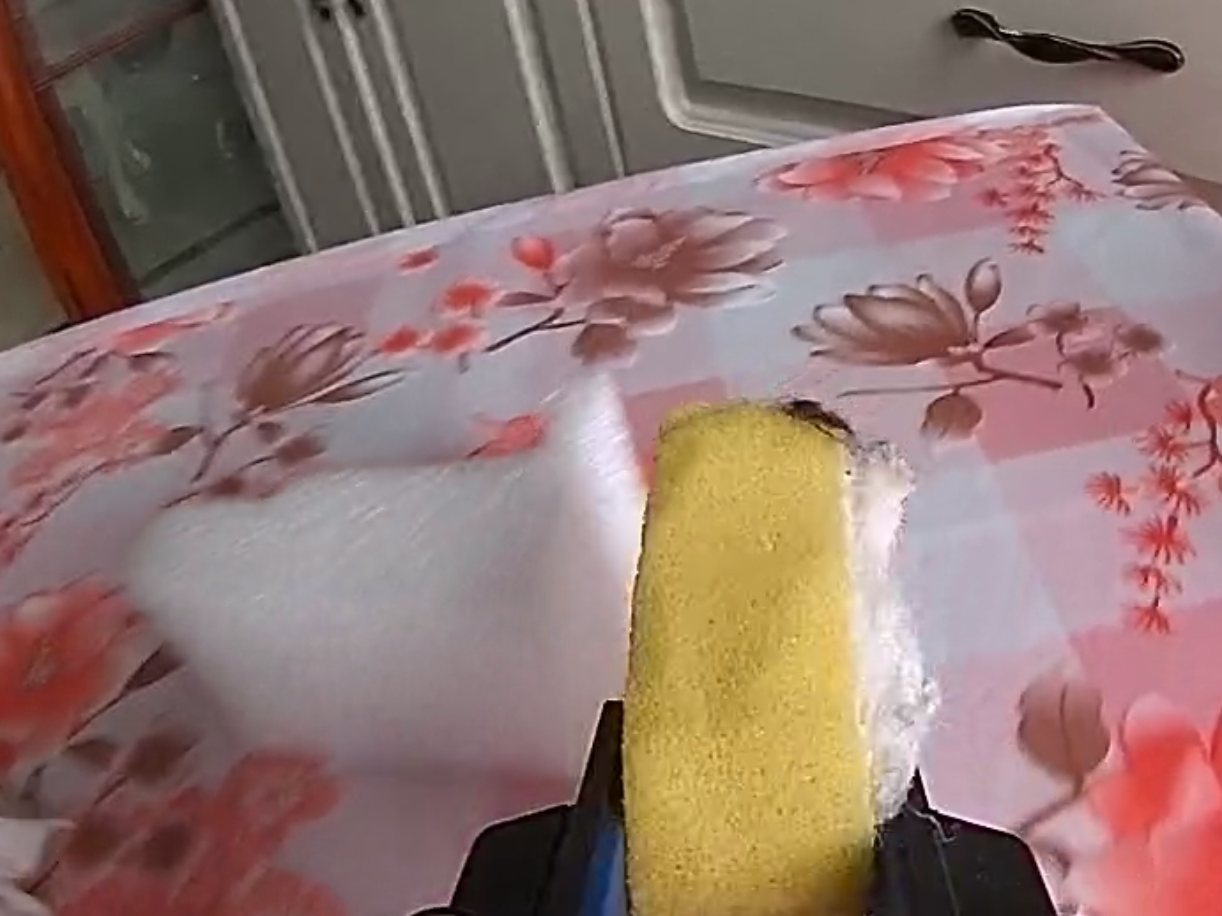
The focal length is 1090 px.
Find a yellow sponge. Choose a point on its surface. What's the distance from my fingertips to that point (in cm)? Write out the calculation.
Where the fingertips would meet: pixel (753, 774), depth ≈ 12.9 cm
Yellow sponge: pixel (741, 745), depth ≈ 10.0 cm
Forward = object depth - fingertip depth = 10.0 - 12.9 = -2.9 cm
Right of the fingertips ≈ -0.1 cm
Down from the fingertips ≈ -1.1 cm
Distance = √(forward² + right² + down²) = √((-2.9)² + (-0.1)² + (-1.1)²) = 3.1 cm
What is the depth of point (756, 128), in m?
0.694
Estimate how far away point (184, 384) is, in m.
0.347
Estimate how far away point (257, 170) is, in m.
1.511
